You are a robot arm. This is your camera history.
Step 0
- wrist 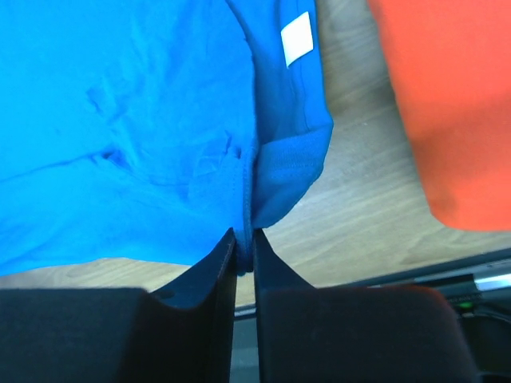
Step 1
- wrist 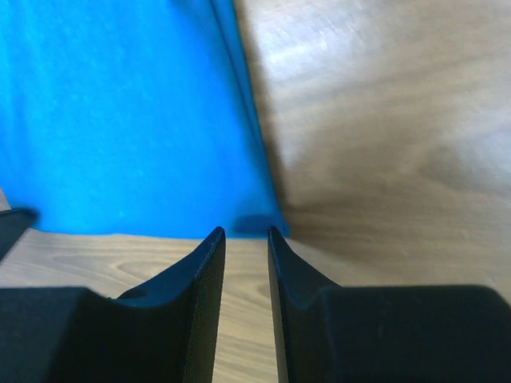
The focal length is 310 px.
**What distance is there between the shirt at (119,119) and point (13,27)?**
About 3.2 inches.

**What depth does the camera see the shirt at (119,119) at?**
About 6.5 inches.

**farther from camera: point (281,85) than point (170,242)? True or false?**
False.

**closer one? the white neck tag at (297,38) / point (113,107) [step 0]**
The white neck tag at (297,38).

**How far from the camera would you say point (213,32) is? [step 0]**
About 8.8 inches.

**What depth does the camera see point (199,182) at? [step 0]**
About 11.0 inches.

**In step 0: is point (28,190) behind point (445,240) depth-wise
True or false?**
True.

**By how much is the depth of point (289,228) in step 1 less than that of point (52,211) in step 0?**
9.1 inches.

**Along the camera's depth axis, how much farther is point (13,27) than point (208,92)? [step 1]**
About 1.4 inches.

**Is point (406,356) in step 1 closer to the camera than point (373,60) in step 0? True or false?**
True.

